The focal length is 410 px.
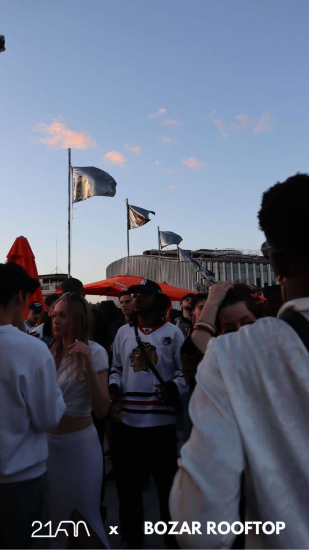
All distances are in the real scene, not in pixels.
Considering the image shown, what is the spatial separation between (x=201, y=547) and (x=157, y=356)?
2.69m

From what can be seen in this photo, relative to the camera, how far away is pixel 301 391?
35.4 inches

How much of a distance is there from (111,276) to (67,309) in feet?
116

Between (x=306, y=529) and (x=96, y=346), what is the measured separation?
2339mm

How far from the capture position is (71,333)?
2.98 meters

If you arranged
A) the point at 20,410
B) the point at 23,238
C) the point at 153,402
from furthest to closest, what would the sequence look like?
the point at 23,238, the point at 153,402, the point at 20,410

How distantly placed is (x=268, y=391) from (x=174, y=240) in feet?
75.2

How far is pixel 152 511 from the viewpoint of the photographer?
418 cm

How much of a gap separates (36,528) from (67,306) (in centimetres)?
140

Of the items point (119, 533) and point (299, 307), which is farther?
point (119, 533)

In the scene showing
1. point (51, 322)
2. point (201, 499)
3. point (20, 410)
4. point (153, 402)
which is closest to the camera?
point (201, 499)

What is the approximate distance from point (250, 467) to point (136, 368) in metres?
2.71

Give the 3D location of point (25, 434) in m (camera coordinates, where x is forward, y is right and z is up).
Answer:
(2.07, -0.64, -0.80)

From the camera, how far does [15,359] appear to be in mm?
2023

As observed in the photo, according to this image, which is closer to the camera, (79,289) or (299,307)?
(299,307)

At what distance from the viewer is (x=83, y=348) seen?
2.77 m

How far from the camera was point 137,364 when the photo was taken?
3564 millimetres

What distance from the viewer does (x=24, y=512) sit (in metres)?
2.01

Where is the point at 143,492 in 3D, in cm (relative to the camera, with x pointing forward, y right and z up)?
(474, -13, -249)

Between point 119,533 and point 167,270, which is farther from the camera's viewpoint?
point 167,270

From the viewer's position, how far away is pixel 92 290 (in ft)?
35.4

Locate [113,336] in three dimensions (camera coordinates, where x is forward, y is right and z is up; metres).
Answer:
(7.00, -0.69, -1.04)

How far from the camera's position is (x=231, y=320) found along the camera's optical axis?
179cm
